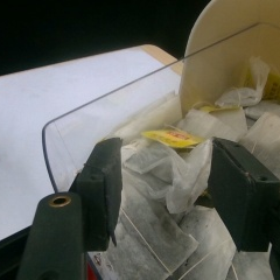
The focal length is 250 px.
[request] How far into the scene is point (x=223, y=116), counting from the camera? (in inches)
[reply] 6.4 inches
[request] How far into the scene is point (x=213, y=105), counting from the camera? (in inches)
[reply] 6.9 inches
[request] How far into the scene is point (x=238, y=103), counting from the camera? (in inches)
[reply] 6.7 inches
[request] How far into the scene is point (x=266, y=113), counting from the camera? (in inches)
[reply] 6.0 inches
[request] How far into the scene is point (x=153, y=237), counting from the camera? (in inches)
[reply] 4.8 inches
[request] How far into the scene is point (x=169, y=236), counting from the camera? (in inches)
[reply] 4.8 inches
